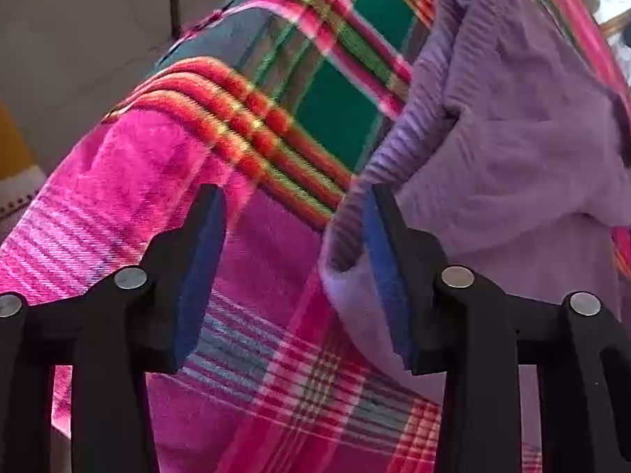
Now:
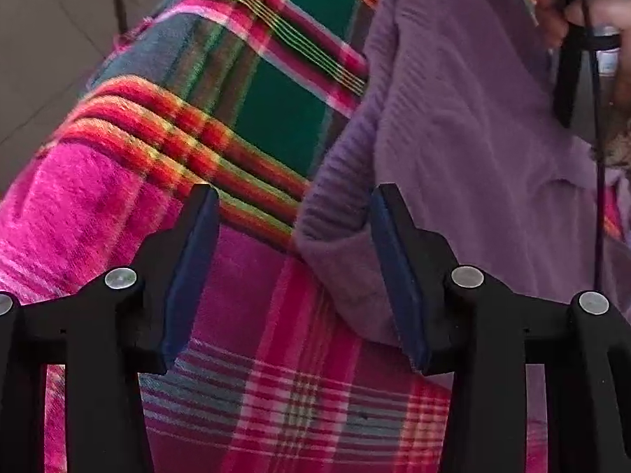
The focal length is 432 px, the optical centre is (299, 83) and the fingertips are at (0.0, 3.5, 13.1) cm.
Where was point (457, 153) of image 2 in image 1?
[490, 169]
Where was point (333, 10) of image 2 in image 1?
[392, 24]
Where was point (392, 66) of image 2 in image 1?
[441, 82]
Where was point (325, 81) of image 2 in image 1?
[379, 87]
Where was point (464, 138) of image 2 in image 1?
[498, 155]
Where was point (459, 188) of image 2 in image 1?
[490, 207]
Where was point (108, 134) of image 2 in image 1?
[182, 106]
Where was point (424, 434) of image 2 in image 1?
[425, 431]
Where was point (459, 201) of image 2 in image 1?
[486, 213]
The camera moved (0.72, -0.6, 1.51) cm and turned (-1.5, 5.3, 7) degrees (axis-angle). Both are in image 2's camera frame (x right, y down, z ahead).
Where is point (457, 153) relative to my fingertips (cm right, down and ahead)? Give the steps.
Match in image 1: (490, 169)
Lens distortion: significant, but it mostly cancels in the depth
Without the rotation = (490, 169) rotated by (1.5, -5.3, -7) degrees = (451, 134)
Parallax in y = 134 - 153 = -19 px
Pixels from centre = 134 - 83 = 51 px
Depth = (focal length * move down - pixels from centre * move ahead) / parallax = (432 * (-0.6) - 51 * 1.51) / (-19) = (-259.2 - 77.01) / (-19) = -336.21 / (-19) = 17.7 cm
Right of the camera: about 6.9 cm
Down from the camera: about 3.0 cm
From the fingertips = (right, down, depth) - fingertips = (6.9, 3.0, 17.7) - (0.0, 3.5, 13.1) = (6.9, -0.5, 4.6) cm
Between the fingers? no
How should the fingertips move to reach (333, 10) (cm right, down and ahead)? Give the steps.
Match in image 1: (392, 24)
Lens distortion: too large to triangulate
Depth by eye: about 21.0 cm
Right of the camera = (x - centre x) * depth / focal length = (333 - 299) * 21.0 / 432 = 1.7 cm
Down from the camera = (y - centre y) * depth / focal length = (10 - 83) * 21.0 / 432 = -3.5 cm
From the fingertips = (right, down, depth) - fingertips = (1.7, -3.5, 21.0) - (0.0, 3.5, 13.1) = (1.7, -7.0, 7.9) cm
Between the fingers? no
